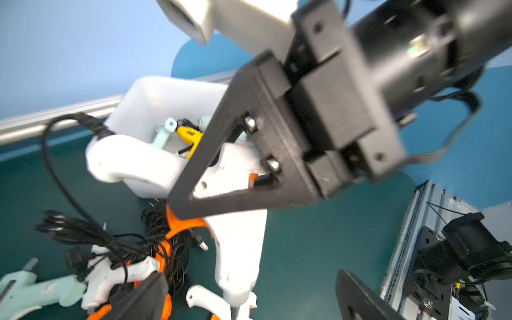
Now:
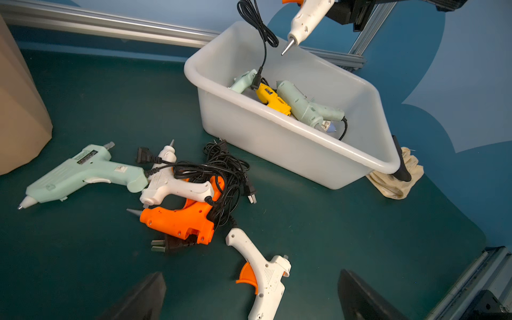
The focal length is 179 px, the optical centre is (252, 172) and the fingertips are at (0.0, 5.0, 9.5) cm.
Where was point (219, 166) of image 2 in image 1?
[160, 232]
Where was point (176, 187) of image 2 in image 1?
[117, 277]
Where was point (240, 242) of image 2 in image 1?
[200, 300]
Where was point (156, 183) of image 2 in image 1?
[94, 282]
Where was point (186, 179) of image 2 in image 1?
[127, 262]
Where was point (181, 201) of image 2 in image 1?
[130, 284]
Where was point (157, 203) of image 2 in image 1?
[102, 301]
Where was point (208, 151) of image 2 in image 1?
[145, 218]
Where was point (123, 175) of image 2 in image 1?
[52, 294]
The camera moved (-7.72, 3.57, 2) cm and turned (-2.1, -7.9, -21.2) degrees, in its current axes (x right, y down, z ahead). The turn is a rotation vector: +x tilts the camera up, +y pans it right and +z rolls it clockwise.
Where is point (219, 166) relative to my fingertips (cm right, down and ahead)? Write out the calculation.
In image 1: (160, 232)
Lens distortion: small
With the camera's turn undone = (160, 232) rotated by (2.1, 7.9, 21.2) degrees = (177, 191)
Disparity in x = 177 − 219 = -42 px
Pixels from centre = 177 − 252 = -75 px
Depth = (focal length × move right − pixels from centre × move ahead) / disparity = (179 × (-7.72) − (-75) × 2) / (-42) = (-1381.88 − (-150)) / (-42) = -1231.88 / (-42) = 29.3 cm
Right of the camera = (x − centre x) × depth / focal length = (219 − 252) × 29.3 / 179 = -5.4 cm
Down from the camera = (y − centre y) × depth / focal length = (166 − 172) × 29.3 / 179 = -1.0 cm
From the fingertips = (right, down, depth) − fingertips = (-5.4, -1.0, 29.3) − (0.0, 5.0, 9.5) = (-5.4, -6.0, 19.8) cm
Between the fingers? no
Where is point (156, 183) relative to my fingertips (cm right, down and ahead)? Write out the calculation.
In image 1: (94, 282)
Lens distortion: small
With the camera's turn undone = (94, 282) rotated by (2.1, 7.9, 21.2) degrees = (112, 210)
Disparity in x = 112 − 156 = -44 px
Pixels from centre = 112 − 252 = -140 px
Depth = (focal length × move right − pixels from centre × move ahead) / disparity = (179 × (-7.72) − (-140) × 2) / (-44) = (-1381.88 − (-280)) / (-44) = -1101.88 / (-44) = 25.0 cm
Right of the camera ≈ -13.4 cm
Down from the camera ≈ 1.3 cm
From the fingertips = (right, down, depth) − fingertips = (-13.4, 1.3, 25.0) − (0.0, 5.0, 9.5) = (-13.4, -3.7, 15.5) cm
Between the fingers? no
